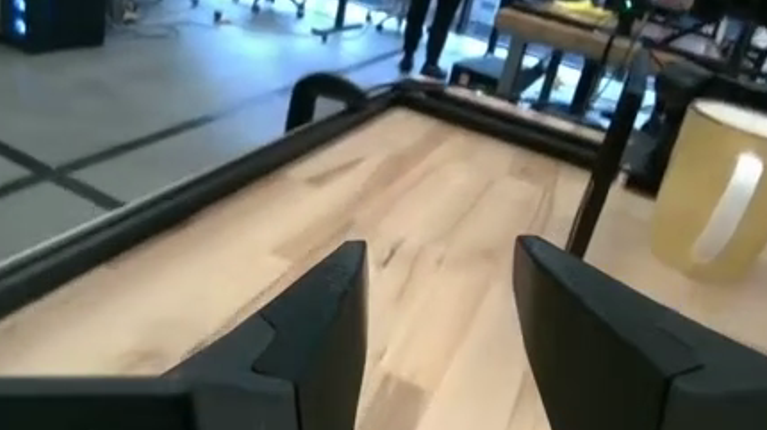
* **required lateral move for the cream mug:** right
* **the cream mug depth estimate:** 39.4 cm
